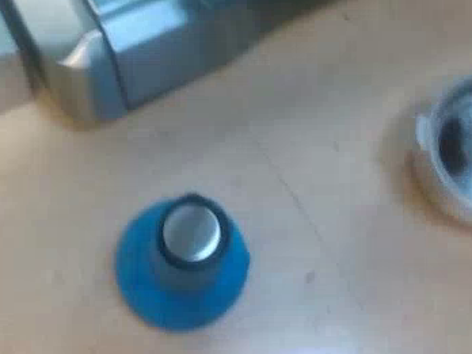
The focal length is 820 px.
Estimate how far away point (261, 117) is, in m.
0.347
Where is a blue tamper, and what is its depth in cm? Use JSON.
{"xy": [183, 258], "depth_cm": 25.3}
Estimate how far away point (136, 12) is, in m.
0.298
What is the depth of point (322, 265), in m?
0.326
